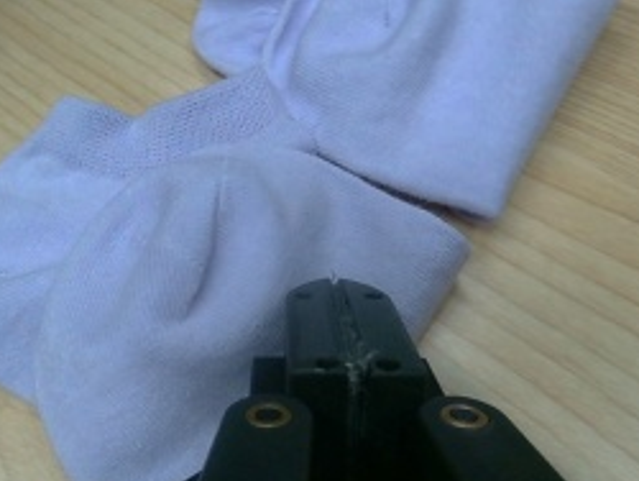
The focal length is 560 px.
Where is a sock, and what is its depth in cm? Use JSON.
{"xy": [246, 221], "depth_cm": 10.4}
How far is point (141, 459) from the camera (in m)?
0.090
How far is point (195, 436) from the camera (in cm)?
9.2
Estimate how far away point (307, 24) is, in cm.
14.1
